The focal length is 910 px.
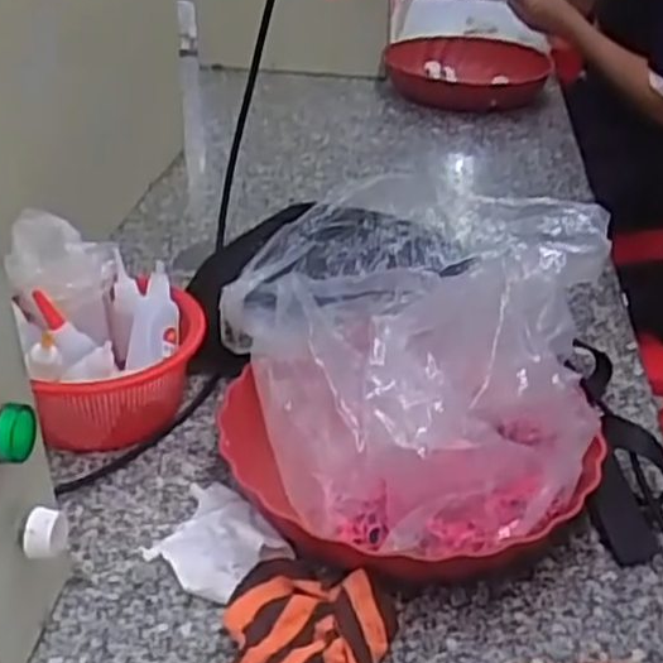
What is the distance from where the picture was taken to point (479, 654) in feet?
1.609

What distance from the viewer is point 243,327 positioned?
0.644 meters

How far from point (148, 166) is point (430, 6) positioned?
68.1 centimetres

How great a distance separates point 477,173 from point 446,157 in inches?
2.83

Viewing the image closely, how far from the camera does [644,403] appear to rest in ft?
2.290

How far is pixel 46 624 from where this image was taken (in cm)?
49.6

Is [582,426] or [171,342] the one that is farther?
[171,342]

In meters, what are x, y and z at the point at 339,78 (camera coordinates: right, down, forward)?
(0.013, -0.389, 1.422)

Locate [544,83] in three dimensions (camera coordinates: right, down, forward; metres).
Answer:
(0.305, -0.353, 1.298)

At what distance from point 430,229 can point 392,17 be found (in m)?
0.974

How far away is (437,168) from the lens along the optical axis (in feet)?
3.616

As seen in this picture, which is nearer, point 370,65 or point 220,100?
point 220,100

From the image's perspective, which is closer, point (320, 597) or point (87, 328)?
point (320, 597)

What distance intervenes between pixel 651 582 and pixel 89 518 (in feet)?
1.158

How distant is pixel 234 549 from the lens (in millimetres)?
532

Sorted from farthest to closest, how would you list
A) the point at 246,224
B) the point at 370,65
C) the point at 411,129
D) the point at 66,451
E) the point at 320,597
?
1. the point at 370,65
2. the point at 411,129
3. the point at 246,224
4. the point at 66,451
5. the point at 320,597

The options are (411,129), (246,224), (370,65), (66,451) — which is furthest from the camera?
(370,65)

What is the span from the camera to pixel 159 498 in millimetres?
596

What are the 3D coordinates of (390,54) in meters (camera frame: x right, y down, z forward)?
(0.086, -0.397, 1.323)

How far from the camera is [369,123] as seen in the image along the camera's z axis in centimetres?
123.0

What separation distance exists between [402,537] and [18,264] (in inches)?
13.95

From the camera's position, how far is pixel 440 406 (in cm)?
51.7

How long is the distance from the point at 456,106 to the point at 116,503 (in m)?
0.850
